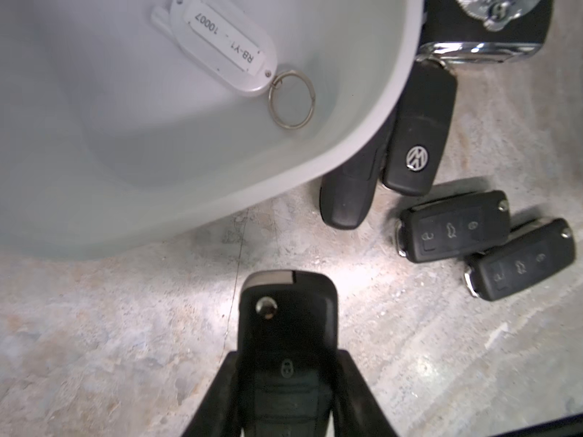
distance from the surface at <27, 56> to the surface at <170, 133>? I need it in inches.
2.9
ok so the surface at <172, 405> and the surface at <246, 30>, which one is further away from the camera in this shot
surface at <172, 405>
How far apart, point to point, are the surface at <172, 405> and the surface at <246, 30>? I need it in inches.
8.5
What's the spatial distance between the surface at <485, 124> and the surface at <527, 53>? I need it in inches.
1.4
